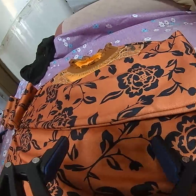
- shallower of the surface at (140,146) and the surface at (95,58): the surface at (140,146)
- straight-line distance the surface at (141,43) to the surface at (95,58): 4.8 inches
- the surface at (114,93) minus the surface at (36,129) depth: -2.3 inches
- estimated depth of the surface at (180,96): 3.7 inches
